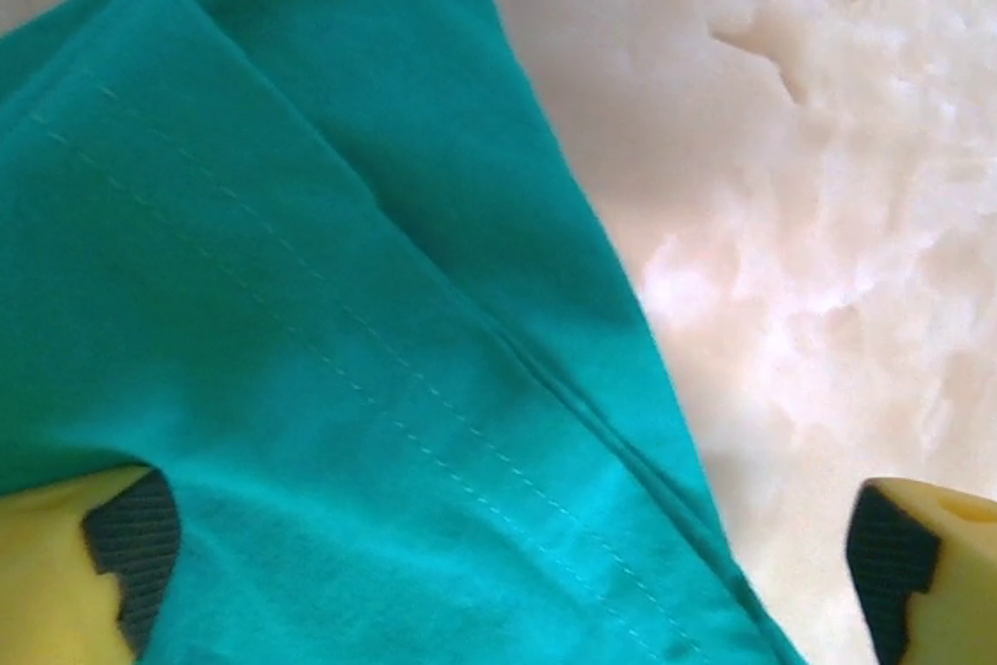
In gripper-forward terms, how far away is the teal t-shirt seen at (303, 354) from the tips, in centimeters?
Around 1.6 centimeters to go.
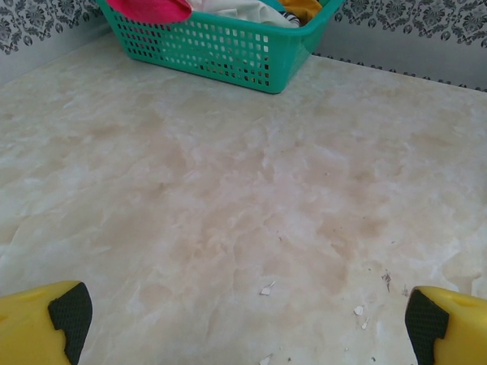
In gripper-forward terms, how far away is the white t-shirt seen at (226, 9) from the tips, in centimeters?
Around 38.3 centimeters to go.
